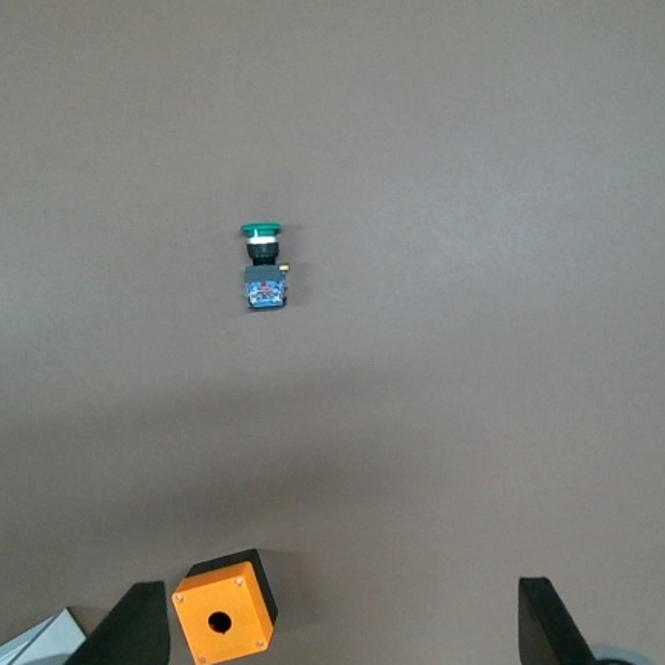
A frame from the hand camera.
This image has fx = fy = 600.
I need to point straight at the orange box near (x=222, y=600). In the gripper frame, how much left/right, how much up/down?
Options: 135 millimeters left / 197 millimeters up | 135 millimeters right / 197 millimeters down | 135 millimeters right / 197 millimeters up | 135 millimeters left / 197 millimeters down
135 millimeters left / 197 millimeters down

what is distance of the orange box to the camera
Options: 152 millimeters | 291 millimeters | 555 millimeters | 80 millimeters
555 millimeters

